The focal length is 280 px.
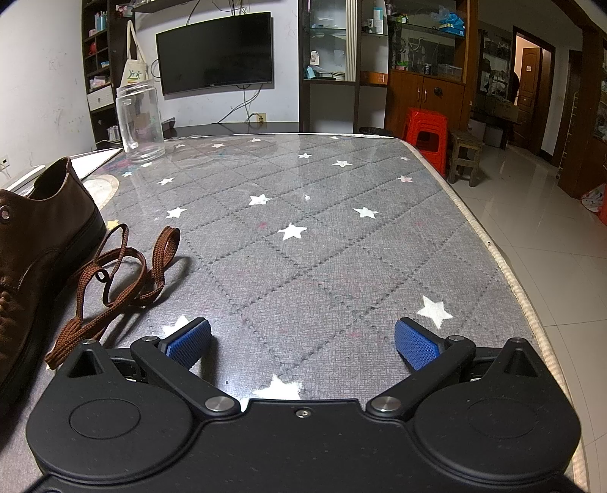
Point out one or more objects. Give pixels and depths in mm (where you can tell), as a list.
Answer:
- brown leather shoe (33, 257)
- clear glass jar (139, 118)
- star-patterned table cover (322, 235): 228 mm

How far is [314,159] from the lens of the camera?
14.76 inches

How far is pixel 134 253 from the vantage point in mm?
187

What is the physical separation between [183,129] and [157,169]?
2.226 metres

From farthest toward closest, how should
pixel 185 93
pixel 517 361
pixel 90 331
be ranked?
pixel 185 93 → pixel 90 331 → pixel 517 361

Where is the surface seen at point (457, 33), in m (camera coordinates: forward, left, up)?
(1.494, -1.218, 1.738)

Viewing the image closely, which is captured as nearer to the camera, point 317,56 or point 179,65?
point 317,56

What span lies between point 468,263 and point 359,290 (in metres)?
0.099

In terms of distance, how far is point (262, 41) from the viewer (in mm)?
1721

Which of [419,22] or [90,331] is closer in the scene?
[90,331]

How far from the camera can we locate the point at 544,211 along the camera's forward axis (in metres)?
1.764

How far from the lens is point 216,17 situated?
5.276 feet

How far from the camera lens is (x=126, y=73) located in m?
1.734

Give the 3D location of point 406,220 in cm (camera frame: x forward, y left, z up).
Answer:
(25.1, -9.4, 2.9)

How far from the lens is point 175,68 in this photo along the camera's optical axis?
185.8cm

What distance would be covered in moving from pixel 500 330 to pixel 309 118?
2094 millimetres

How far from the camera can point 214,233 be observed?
230mm

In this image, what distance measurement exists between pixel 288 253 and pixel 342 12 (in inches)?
82.41
